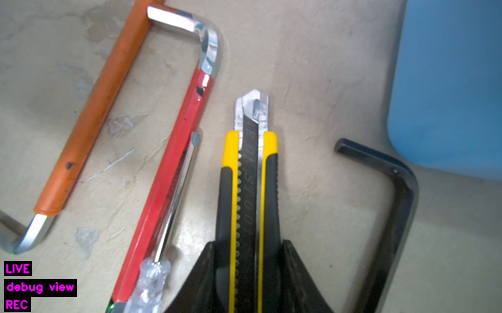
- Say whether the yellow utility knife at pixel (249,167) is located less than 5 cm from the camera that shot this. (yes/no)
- No
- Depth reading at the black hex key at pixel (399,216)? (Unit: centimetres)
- 9.0 cm
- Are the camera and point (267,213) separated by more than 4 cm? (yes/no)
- Yes
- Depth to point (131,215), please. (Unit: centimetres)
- 10.8 cm
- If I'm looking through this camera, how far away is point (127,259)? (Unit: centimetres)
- 9.6 cm
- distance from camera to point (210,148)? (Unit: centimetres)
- 10.6 cm
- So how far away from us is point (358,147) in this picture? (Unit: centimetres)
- 9.3 cm
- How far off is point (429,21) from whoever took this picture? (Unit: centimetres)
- 7.6 cm
